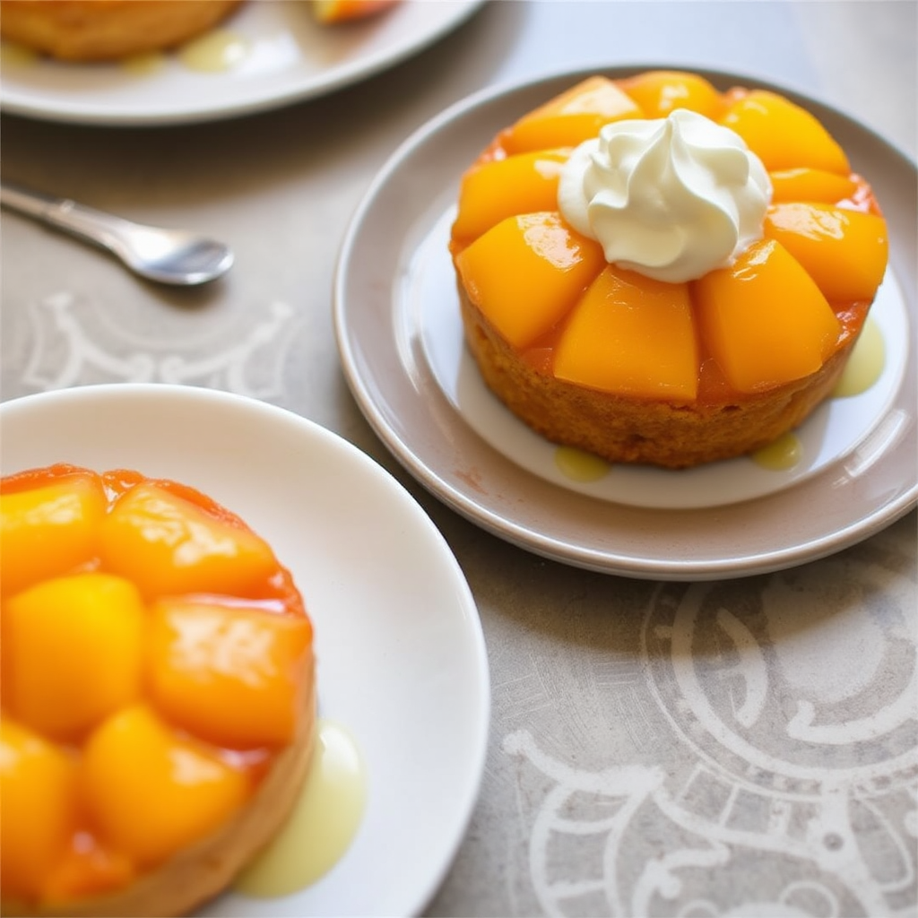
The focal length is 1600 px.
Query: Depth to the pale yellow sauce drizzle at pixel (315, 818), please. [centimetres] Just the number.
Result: 34.1
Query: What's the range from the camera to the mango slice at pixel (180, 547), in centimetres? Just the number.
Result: 32.9
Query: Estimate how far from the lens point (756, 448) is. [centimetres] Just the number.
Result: 40.7
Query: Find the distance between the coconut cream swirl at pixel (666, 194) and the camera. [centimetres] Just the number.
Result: 37.9
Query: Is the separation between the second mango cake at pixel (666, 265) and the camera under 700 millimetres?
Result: yes
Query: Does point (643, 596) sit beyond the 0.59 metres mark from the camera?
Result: no
